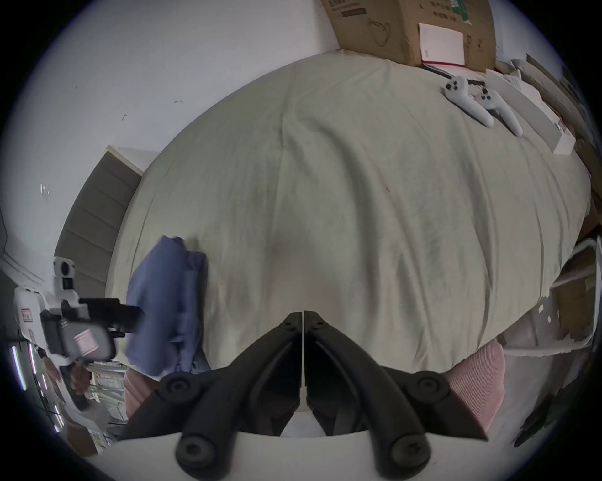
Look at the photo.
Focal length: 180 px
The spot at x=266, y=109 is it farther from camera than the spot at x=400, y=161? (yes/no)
Yes

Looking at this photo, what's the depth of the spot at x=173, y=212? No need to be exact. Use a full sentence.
The distance from the camera to the spot at x=173, y=212 is 33 centimetres.

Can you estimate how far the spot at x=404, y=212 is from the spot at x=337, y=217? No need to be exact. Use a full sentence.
The segment joining the spot at x=337, y=217 and the spot at x=404, y=212 has a length of 7 centimetres.

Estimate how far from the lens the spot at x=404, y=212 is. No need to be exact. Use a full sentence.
Measured from the camera, the spot at x=404, y=212 is 15 centimetres away.

